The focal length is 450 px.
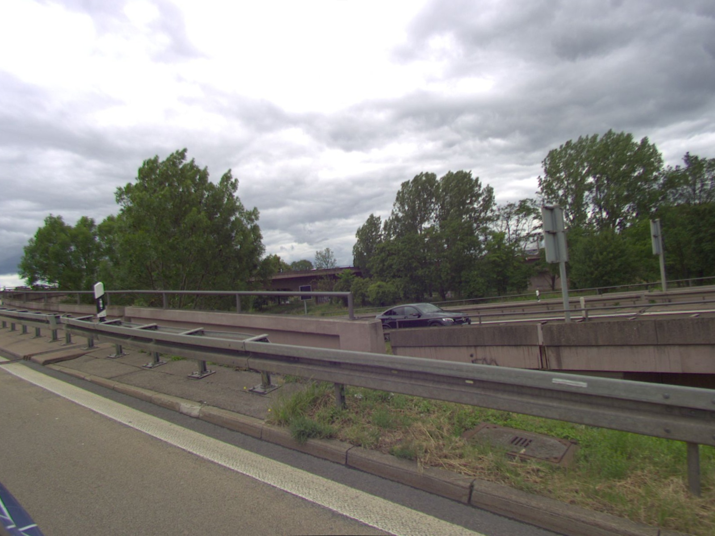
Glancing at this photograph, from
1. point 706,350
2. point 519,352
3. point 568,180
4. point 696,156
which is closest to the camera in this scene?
point 706,350

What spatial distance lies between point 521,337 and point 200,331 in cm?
878

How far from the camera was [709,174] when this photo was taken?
57159 mm

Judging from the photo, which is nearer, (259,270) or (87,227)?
(259,270)

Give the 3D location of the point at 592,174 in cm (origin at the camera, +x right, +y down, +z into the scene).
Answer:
(3166, -1226, 6109)

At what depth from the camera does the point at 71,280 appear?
26.2 meters

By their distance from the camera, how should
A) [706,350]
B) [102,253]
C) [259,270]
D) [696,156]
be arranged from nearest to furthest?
[706,350] < [259,270] < [102,253] < [696,156]

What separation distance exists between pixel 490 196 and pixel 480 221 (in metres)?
7.54

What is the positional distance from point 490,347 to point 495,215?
67722 mm

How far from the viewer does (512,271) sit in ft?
205

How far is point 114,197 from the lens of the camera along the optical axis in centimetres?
1538

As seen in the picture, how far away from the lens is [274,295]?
6.52 metres

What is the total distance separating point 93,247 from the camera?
27262 mm

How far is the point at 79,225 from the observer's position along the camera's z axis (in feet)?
91.5

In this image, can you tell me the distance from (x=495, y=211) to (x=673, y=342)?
6822cm

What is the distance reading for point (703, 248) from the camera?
49356 millimetres

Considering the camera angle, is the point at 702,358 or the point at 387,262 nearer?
the point at 702,358

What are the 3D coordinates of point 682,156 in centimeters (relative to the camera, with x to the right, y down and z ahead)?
(4075, -1363, 5712)

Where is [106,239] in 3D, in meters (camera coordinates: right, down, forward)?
(-15.75, -1.73, 27.50)

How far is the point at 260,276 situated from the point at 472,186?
65.7 m

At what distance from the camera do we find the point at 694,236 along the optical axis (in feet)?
162

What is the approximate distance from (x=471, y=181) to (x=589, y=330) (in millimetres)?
69016

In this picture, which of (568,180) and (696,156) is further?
(568,180)
